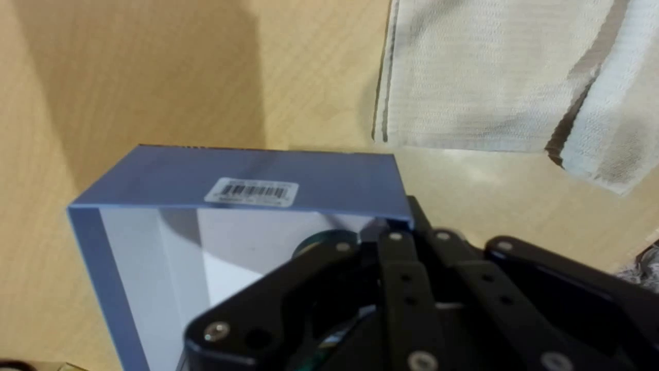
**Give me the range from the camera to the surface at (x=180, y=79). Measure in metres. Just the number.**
0.296

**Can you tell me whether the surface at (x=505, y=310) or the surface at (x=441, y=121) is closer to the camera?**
surface at (x=505, y=310)

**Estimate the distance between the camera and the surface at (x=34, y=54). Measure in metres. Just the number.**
0.278

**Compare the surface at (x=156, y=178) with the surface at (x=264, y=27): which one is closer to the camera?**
surface at (x=156, y=178)

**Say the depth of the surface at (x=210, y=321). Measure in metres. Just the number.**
0.089

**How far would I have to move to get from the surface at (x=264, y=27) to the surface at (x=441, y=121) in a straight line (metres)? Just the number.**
0.161

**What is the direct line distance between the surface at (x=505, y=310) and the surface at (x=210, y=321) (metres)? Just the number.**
0.068

